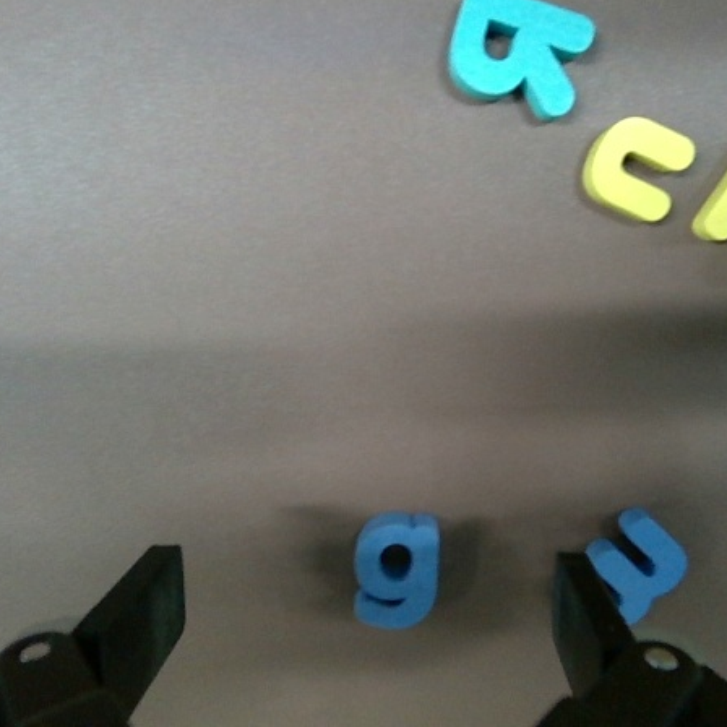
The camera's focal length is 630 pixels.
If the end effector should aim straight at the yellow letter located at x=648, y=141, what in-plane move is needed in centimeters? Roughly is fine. right by 7 / up by 11
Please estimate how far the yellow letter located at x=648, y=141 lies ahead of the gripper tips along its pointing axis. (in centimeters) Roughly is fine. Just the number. 1
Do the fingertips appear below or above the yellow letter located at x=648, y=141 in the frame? below
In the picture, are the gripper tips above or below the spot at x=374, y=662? above
